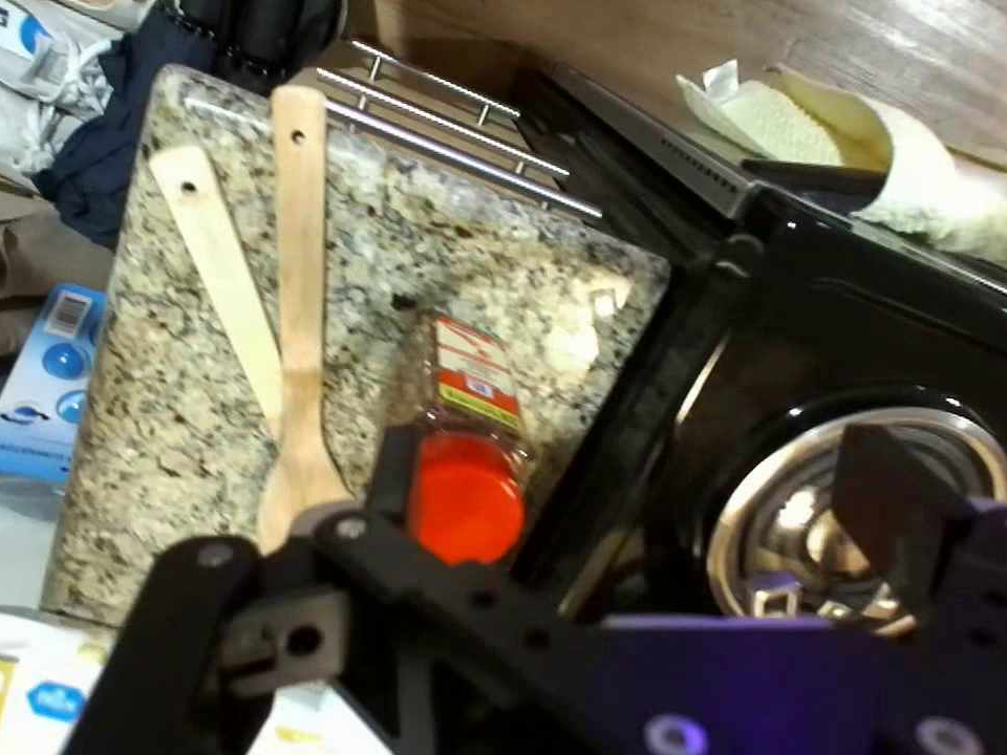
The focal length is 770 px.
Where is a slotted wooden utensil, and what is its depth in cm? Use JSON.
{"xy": [178, 166], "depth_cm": 36.3}
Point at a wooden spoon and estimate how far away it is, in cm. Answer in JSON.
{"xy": [304, 486], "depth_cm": 45.6}
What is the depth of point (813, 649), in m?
0.093
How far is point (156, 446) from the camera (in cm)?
44.7
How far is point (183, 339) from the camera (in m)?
0.418
